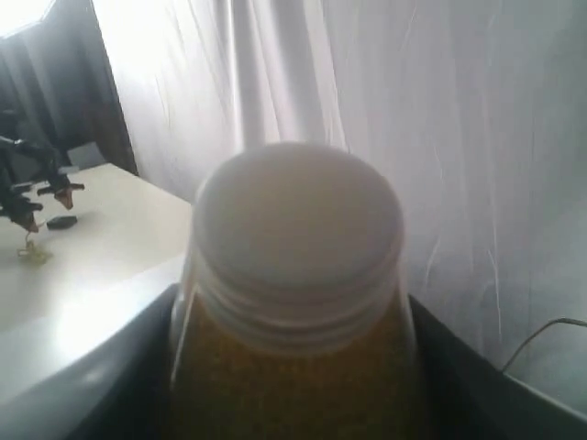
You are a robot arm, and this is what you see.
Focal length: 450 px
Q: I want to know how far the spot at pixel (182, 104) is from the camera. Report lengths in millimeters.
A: 1621 mm
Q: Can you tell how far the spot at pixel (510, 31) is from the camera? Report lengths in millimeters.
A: 600 mm
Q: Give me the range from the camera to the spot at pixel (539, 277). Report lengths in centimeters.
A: 70.1 cm
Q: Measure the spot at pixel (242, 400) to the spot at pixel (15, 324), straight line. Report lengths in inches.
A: 46.0 in
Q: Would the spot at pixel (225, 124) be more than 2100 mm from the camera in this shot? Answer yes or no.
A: no
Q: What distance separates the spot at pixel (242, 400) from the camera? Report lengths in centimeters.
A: 6.8 cm
